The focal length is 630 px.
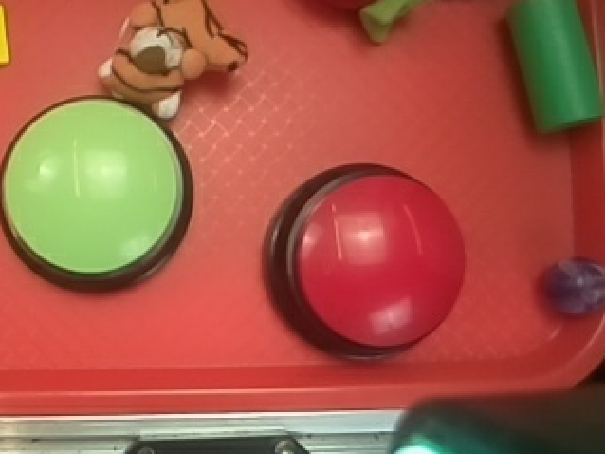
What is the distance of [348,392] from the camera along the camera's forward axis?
0.28 m

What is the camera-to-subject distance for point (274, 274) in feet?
0.93

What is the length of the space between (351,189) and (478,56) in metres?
0.11

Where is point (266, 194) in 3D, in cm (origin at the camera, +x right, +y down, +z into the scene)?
(-1.6, -1.5, 29.7)

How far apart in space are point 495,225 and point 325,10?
0.13 meters

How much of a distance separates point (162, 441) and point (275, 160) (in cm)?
13.8

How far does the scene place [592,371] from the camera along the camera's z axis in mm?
332

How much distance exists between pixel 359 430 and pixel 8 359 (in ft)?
0.54

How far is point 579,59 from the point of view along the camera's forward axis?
310 millimetres

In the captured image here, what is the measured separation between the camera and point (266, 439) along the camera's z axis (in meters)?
0.27

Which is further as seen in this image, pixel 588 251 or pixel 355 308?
pixel 588 251

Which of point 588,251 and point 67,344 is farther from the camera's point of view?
point 588,251

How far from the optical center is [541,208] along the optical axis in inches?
12.99

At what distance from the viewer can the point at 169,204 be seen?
254 mm

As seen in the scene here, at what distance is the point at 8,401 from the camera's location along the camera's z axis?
0.826 feet

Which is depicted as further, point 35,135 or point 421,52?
point 421,52

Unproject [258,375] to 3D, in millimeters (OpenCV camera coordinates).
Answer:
(-18, 67, 283)

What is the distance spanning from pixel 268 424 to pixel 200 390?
35mm

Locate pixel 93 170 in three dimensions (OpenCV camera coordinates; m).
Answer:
(-0.082, -0.024, 0.244)

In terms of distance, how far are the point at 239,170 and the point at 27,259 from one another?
10.5 centimetres

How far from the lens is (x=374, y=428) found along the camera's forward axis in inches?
11.59
